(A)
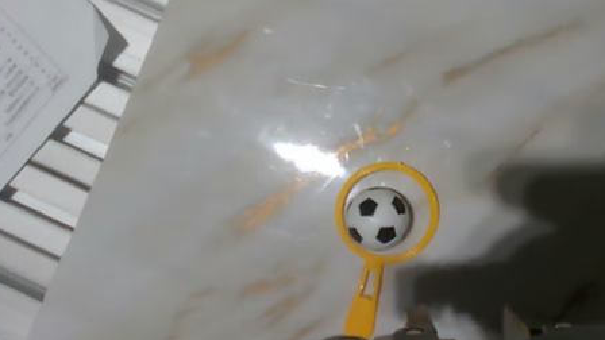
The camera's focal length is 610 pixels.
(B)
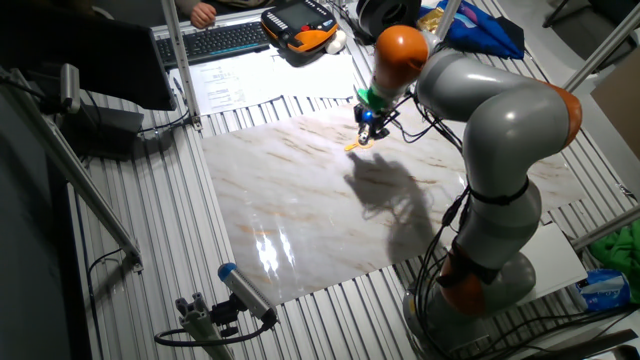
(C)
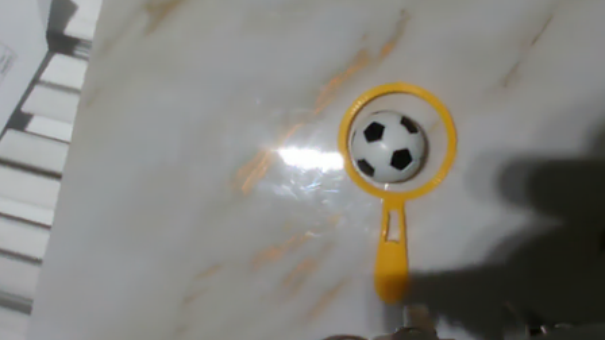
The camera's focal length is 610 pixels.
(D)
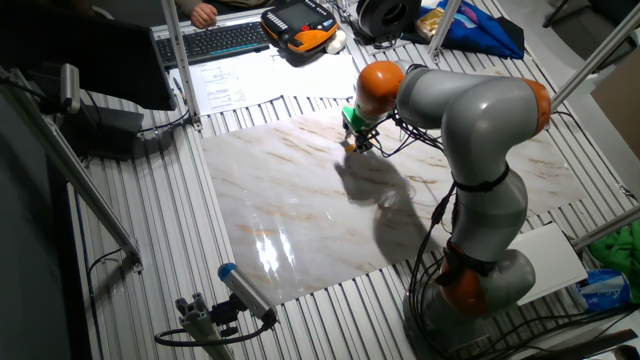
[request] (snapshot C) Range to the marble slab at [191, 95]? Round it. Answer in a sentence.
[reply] The scene depth at the marble slab at [191, 95] is 13 inches.
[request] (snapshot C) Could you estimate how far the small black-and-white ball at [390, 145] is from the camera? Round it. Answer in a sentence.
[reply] The z-distance from the camera to the small black-and-white ball at [390, 145] is 11 inches.
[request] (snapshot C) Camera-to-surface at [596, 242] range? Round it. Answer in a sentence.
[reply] The range from the camera to the surface at [596, 242] is 12 inches.
